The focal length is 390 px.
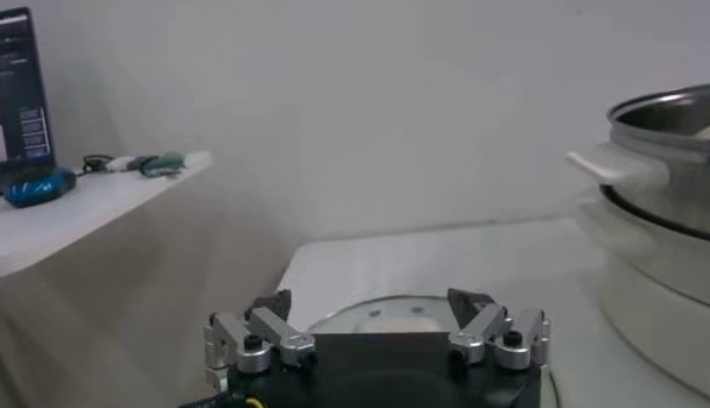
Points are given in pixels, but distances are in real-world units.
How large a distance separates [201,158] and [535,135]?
525 mm

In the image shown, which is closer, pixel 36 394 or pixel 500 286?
pixel 500 286

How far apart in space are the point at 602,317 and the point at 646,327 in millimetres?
84

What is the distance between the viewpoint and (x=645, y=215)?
325 millimetres

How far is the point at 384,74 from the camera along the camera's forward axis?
2.071 ft

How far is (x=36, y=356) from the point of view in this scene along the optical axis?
2.954 feet

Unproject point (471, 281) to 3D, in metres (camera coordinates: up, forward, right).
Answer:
(-0.106, 0.536, 0.158)

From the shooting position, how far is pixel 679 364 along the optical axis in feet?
1.072

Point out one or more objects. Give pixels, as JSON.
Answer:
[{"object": "glass cover", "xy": [359, 313]}]

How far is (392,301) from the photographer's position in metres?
0.509

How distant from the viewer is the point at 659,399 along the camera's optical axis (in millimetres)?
331

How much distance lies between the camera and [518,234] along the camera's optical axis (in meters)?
0.641

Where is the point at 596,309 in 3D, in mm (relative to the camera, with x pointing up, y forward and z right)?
(-121, 445, 274)

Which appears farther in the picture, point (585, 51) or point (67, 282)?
point (67, 282)

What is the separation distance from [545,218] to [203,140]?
619mm

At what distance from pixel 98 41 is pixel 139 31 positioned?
82 mm

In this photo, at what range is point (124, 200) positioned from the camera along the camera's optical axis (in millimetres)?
404

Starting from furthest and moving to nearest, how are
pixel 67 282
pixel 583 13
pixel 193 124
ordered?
pixel 67 282 → pixel 193 124 → pixel 583 13
